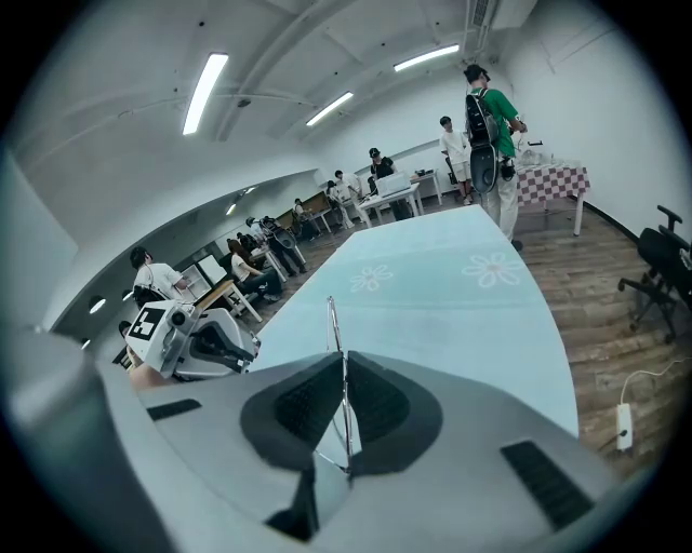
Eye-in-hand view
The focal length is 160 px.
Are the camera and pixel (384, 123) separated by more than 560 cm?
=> no
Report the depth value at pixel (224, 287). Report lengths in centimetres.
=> 178.5 cm
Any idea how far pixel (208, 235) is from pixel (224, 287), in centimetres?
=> 374.1 cm
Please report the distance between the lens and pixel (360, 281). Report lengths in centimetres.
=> 54.6 cm
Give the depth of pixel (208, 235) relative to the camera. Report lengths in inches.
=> 159.7 in
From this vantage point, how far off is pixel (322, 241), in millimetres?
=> 4554 mm
